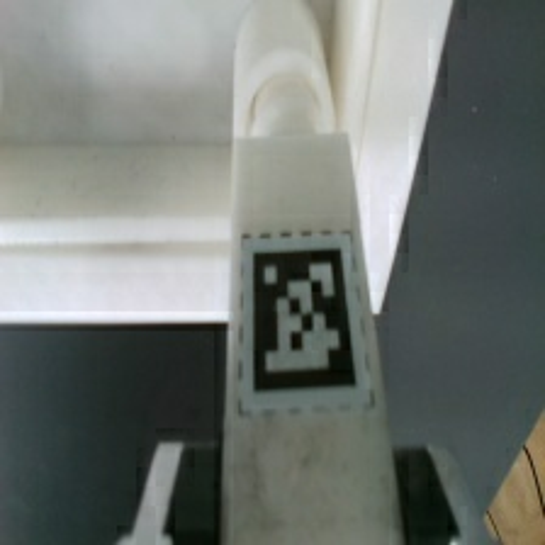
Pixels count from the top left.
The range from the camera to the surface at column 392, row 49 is 4.6 inches.
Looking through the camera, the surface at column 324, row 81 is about 4.8 inches away.
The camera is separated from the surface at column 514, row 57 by 6.1 inches.
